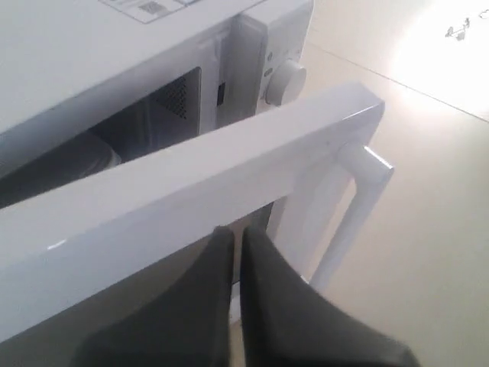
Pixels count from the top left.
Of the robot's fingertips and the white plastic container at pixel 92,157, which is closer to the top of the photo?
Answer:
the white plastic container at pixel 92,157
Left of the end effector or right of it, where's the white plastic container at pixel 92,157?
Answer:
left
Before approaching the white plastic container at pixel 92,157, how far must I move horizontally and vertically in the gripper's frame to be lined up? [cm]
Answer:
left 14.0 centimetres; down 4.2 centimetres
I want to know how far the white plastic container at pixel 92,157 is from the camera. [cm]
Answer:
approximately 34.6 centimetres
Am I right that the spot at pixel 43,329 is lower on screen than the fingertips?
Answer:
yes
